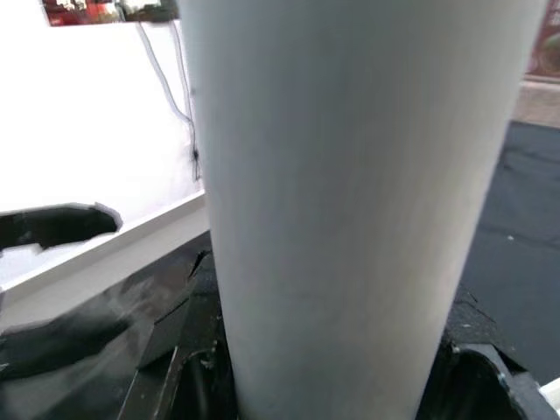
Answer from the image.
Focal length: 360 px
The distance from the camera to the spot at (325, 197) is 5 cm.
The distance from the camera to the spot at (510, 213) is 34 cm.
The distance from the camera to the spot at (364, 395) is 6 cm.
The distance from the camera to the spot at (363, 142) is 4 cm.
